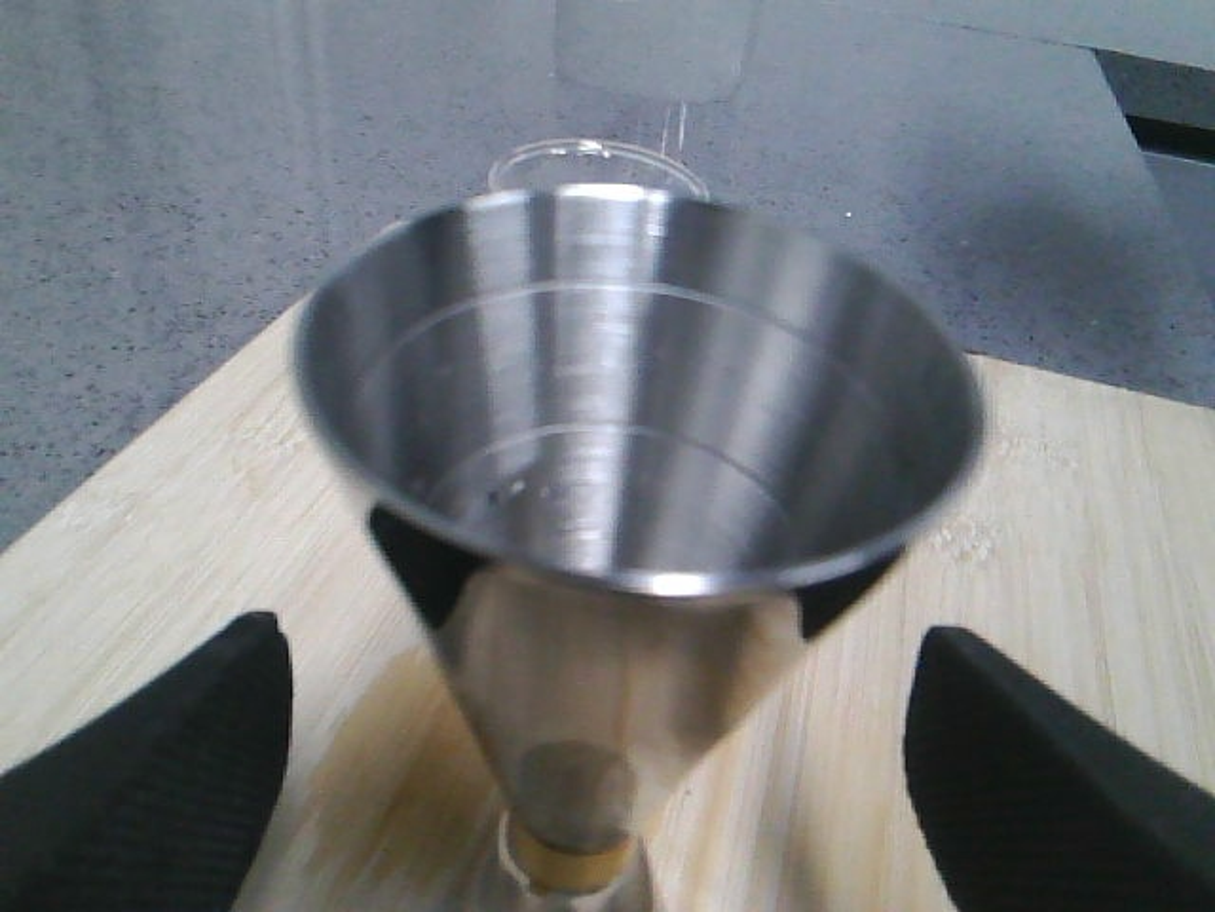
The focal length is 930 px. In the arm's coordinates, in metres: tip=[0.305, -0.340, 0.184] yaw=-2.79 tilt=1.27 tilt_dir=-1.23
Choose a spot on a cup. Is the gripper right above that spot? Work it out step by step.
Cup: pixel (629, 418)
Spot straight below the gripper: (605, 684)
Error right in the image ≈ -0.001 m
Error up in the image ≈ 0.007 m
Image right, in the arm's axes = (cos(yaw), sin(yaw)) = (cos(-2.79), sin(-2.79)) = (-0.939, -0.344)
Image up, in the arm's axes = (-sin(yaw), cos(yaw)) = (0.344, -0.939)
Move = error right × image right + error up × image up = -0.001 × (-0.939, -0.344) + 0.007 × (0.344, -0.939) = (0.003, -0.006) m
Goal = tip + move = (0.305, -0.340) + (0.003, -0.006) = (0.308, -0.346) m
Length of the move = √(0.003² + (-0.006)²) = 0.007 m
Lined up (within 0.02 m)? 0.007 < 0.02, so yes
